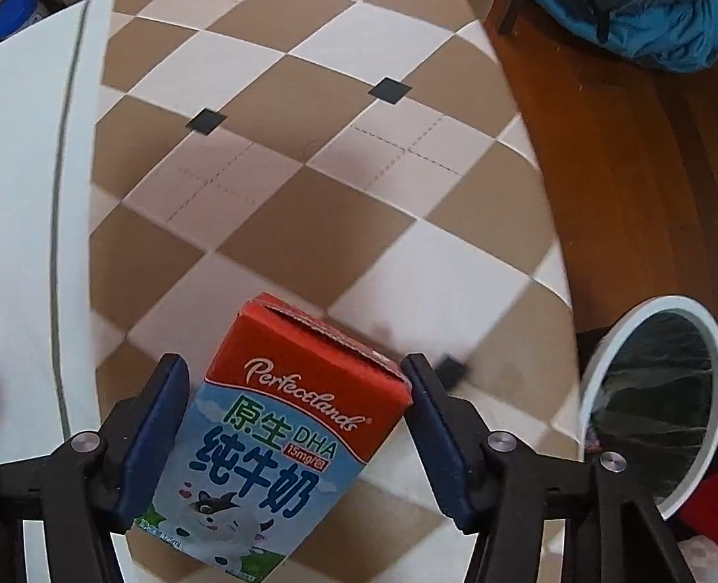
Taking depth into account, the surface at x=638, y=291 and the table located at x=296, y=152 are 684 mm apart.
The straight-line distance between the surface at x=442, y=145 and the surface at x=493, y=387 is 94 mm.
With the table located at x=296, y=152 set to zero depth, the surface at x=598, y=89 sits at 480 mm.
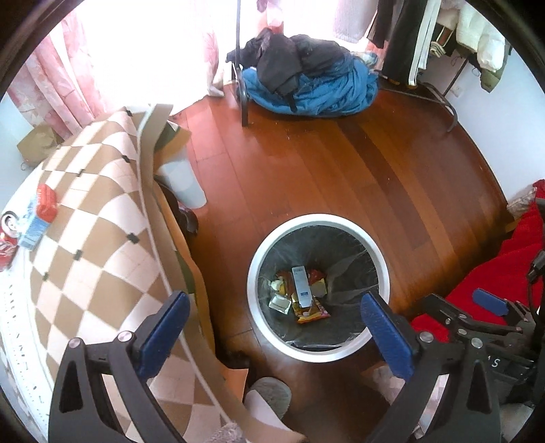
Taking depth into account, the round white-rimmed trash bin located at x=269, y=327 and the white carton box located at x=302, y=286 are 220 mm apart.
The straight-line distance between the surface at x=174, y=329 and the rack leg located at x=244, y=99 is 762 mm.
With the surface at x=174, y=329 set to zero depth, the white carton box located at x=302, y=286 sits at 410 mm.
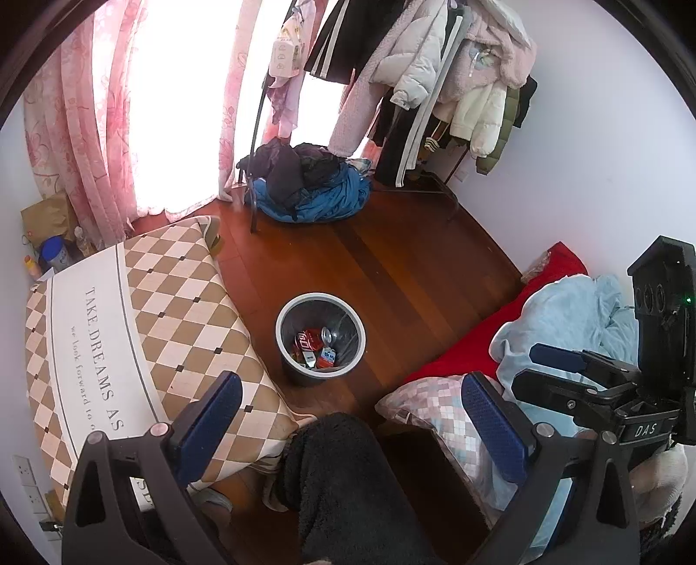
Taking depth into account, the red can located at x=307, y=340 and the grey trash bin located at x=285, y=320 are 153 mm apart.
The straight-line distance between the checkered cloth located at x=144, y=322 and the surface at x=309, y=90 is 1210 mm.
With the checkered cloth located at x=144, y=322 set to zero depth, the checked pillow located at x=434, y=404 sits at 117 mm.
